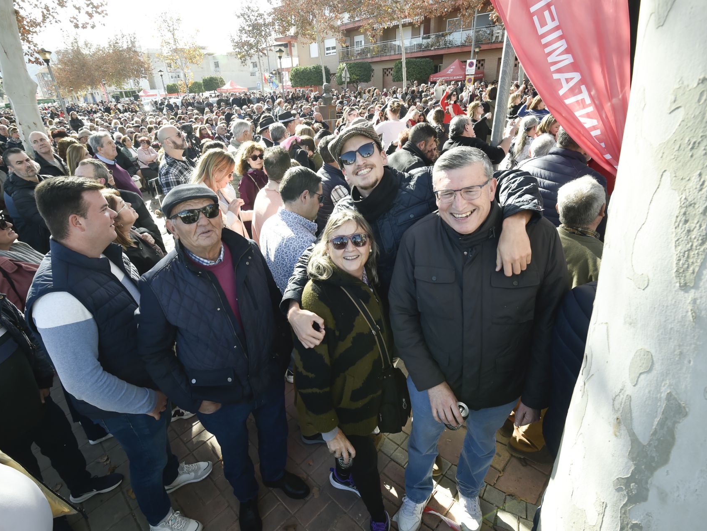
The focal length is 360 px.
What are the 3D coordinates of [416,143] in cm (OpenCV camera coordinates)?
(63, -124, 370)

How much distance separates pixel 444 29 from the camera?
104ft

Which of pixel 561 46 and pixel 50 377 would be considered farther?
pixel 50 377

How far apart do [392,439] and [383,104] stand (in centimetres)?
1349

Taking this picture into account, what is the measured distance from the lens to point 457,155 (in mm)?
1714

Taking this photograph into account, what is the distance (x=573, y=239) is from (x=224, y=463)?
2.68 metres

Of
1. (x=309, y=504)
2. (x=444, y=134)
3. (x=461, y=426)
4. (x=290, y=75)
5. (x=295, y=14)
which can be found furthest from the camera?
(x=290, y=75)

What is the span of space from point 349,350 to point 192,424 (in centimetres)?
234

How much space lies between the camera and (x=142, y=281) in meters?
1.87

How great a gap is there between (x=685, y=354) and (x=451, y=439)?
2.68 metres

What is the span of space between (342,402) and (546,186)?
8.68 feet

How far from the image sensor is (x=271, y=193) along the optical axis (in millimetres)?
3407

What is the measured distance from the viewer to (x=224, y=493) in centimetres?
268

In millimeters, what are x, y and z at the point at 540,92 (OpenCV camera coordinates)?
(956, -892, 1906)

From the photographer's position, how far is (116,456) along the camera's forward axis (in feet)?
9.86

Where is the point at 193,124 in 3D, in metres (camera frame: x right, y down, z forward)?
(-7.18, -6.33, 15.76)

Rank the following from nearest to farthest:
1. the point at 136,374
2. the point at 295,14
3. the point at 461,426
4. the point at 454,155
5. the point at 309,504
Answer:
the point at 454,155
the point at 136,374
the point at 309,504
the point at 461,426
the point at 295,14

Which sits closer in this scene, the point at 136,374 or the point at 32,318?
the point at 32,318

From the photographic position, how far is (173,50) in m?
40.1

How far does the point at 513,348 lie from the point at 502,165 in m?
4.61

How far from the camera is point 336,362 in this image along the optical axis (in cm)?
194

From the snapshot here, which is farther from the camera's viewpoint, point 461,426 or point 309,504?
point 461,426

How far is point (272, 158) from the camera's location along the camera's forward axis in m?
3.41
